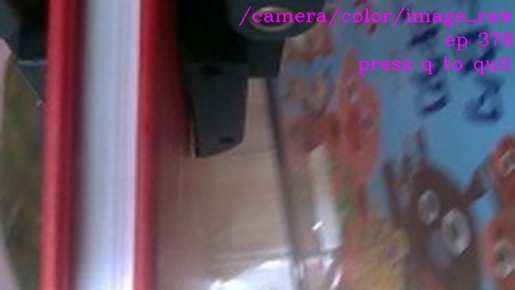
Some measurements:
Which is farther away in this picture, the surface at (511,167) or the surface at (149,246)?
the surface at (511,167)
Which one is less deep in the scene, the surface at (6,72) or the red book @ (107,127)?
the red book @ (107,127)
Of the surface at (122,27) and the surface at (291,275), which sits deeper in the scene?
the surface at (291,275)
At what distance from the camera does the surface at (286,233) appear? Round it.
0.30 m
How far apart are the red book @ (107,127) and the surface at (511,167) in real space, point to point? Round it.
0.11 m
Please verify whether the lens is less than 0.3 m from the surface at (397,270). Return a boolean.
true
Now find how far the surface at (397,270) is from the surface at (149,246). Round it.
0.17 m
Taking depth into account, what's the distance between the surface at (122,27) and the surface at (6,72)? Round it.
0.14 m
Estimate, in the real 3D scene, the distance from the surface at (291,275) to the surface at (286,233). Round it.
0.02 m
